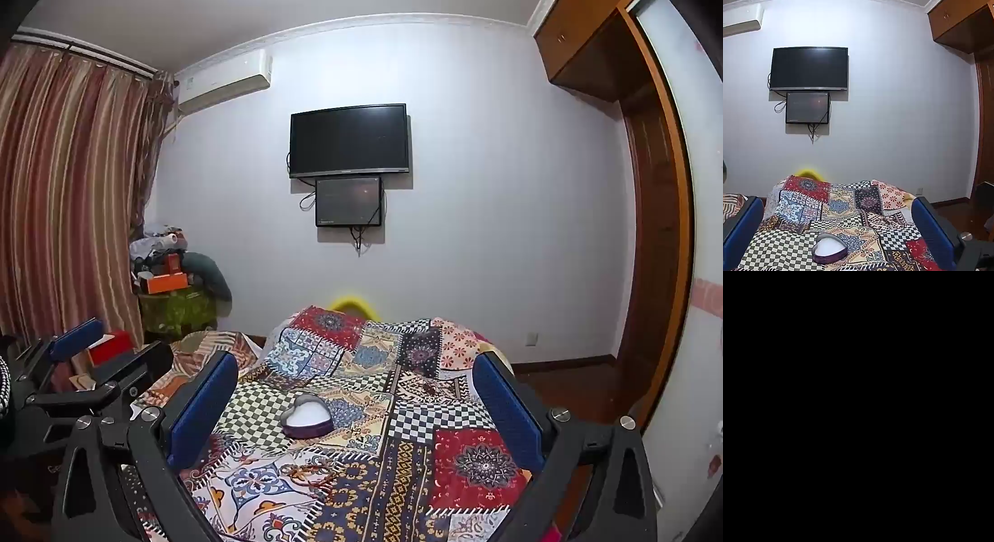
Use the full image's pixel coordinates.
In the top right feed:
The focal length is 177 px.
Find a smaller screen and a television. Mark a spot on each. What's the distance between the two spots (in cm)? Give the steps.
Smaller screen: pixel (807, 108), depth ≈ 153.2 cm
Television: pixel (809, 68), depth ≈ 149.2 cm
Difference across the image ≈ 37.4 cm
Depth difference = 153.2 - 149.2 = 4.0 cm
Total distance = sqrt(difference across the image^2 + depth difference^2) = sqrt(37.4^2 + 4.0^2) = 37.6 cm
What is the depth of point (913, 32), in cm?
158.5
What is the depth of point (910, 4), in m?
1.532
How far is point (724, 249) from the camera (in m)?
0.061
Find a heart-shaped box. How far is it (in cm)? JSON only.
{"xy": [829, 250], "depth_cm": 43.5}
